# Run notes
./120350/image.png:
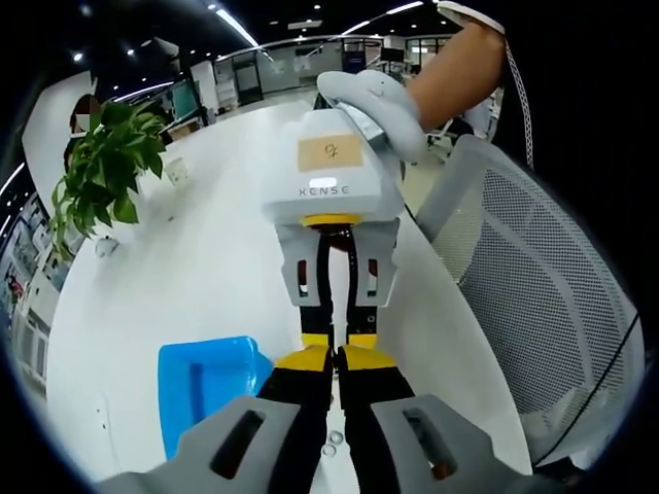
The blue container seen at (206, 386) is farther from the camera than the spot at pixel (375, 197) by 3.8 inches.
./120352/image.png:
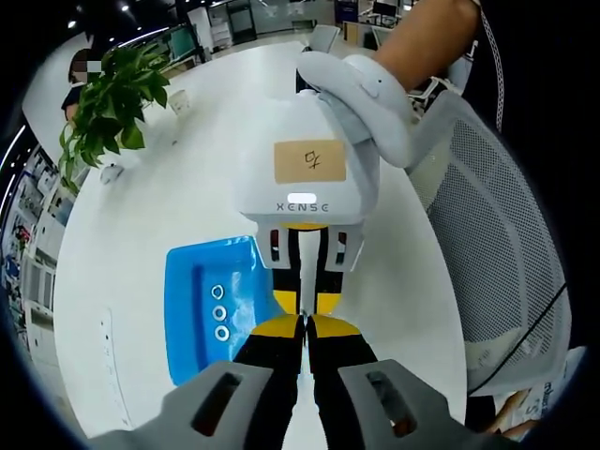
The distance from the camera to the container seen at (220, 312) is 8.3 inches.
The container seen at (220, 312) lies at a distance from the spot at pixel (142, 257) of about 7.6 inches.
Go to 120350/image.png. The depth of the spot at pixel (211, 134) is 37.0 inches.
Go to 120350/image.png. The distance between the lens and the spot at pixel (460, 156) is 9.4 inches.
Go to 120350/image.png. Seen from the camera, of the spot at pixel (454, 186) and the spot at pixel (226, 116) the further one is the spot at pixel (226, 116).
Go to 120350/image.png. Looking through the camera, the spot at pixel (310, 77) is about 179.2 inches away.
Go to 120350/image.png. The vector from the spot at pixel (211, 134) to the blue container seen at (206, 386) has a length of 47.7 inches.
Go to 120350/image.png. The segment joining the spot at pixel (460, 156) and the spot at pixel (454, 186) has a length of 1.8 inches.
